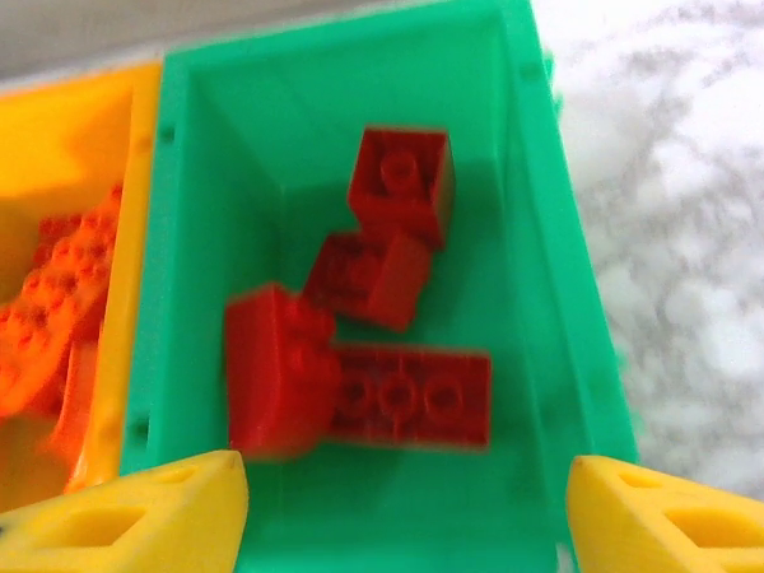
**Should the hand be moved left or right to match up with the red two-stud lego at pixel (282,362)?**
Left.

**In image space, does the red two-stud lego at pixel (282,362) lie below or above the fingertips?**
Above.

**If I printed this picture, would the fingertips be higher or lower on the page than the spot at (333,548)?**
Higher.

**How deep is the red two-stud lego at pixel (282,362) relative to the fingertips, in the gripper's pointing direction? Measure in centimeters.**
~5.6 centimeters.

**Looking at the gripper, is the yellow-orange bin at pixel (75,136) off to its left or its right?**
Left.

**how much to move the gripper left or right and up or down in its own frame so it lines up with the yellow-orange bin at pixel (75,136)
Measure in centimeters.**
12.7 centimeters left; 4.5 centimeters up.

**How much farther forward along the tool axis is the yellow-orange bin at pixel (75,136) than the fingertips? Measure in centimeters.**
~12.3 centimeters.

